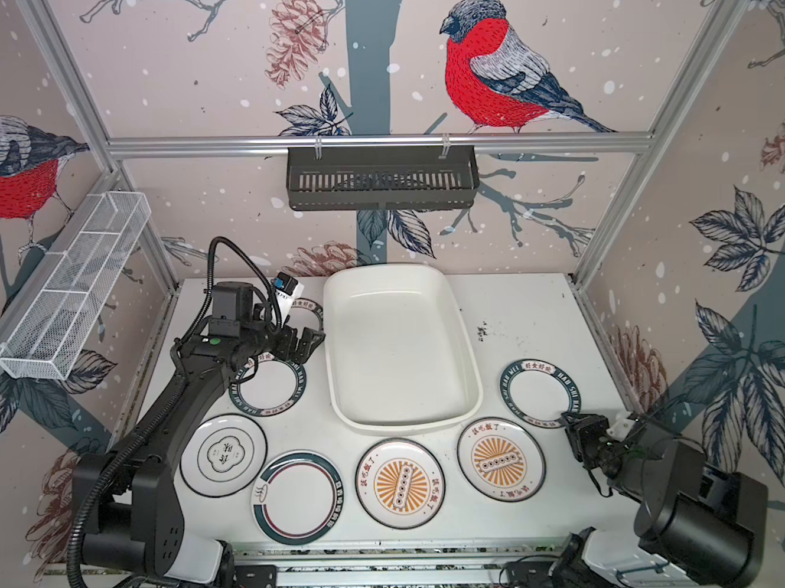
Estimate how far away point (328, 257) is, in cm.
122.6
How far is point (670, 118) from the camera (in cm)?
88.6
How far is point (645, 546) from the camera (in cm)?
48.1
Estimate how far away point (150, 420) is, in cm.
48.9
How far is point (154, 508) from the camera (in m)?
0.425
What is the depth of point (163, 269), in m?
1.214
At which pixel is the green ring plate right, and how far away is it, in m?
(539, 393), 0.993 m
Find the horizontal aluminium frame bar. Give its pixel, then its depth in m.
(612, 142), 0.949 m
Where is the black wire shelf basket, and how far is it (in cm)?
(320, 178), 95.6 cm
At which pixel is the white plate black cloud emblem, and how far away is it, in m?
(222, 455), 0.905 m
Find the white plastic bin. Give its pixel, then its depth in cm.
(400, 356), 105.9 cm
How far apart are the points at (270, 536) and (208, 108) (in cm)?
87.1
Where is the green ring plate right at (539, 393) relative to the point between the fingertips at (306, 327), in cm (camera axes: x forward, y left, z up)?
13.8, -52.3, -15.6
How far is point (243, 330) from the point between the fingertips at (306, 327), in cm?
17.5
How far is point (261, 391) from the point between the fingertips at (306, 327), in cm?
24.2
